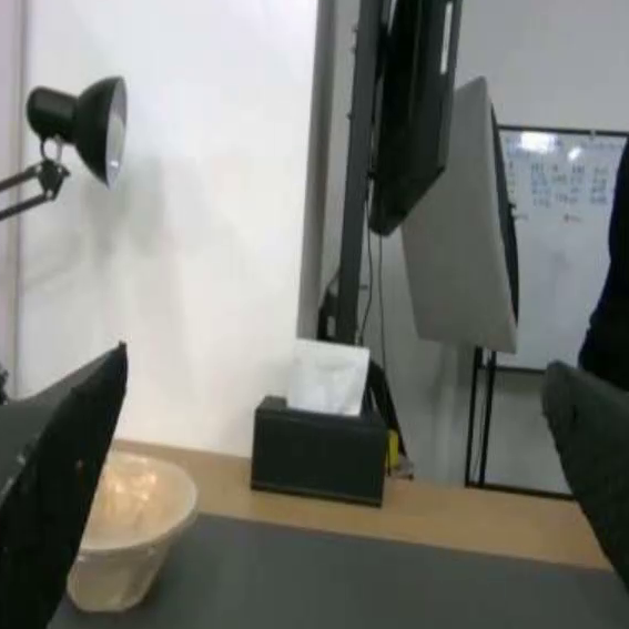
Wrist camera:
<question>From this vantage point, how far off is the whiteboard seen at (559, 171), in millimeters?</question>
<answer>approximately 2608 mm</answer>
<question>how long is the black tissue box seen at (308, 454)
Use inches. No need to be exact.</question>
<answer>approximately 8 in</answer>
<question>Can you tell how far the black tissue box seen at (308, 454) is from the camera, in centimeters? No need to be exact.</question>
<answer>approximately 79 cm</answer>
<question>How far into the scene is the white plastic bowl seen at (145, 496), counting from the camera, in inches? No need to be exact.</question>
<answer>approximately 23 in</answer>
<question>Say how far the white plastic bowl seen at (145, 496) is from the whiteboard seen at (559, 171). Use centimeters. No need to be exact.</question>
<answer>approximately 264 cm</answer>
